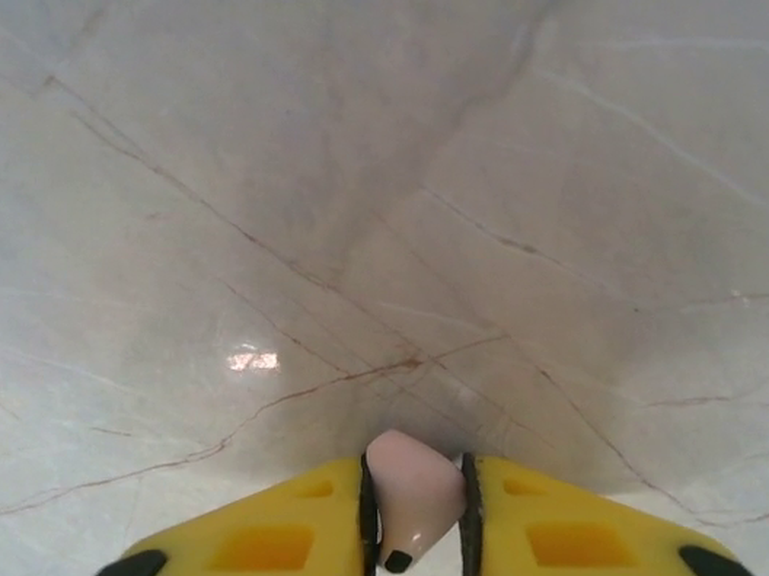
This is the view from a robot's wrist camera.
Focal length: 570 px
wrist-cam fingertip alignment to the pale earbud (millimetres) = left 0, then up 7
